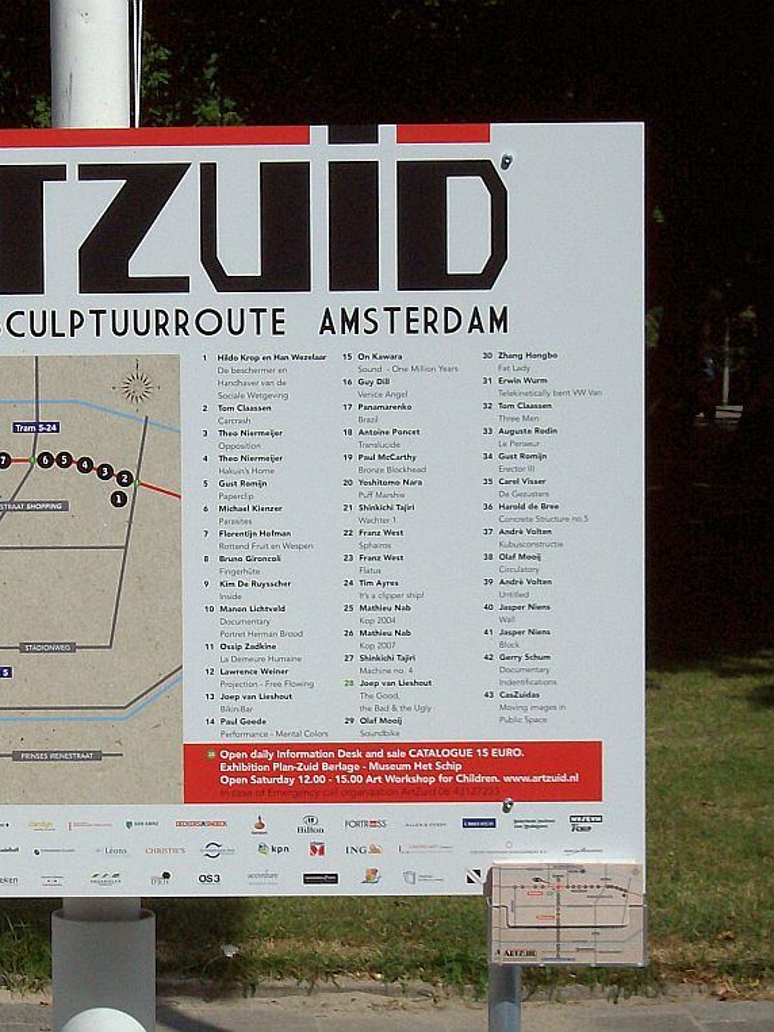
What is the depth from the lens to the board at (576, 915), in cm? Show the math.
Edge pixels: (488, 915), (646, 915)
Actual size parallel to the image plane ≈ 23.5 cm
Size in the image = 646 - 488 = 158 px
Focal length ≈ 3980 px
Distance = focal length * actual size / size in the image = 3980 * 23.5 / 158 = 592.0 cm
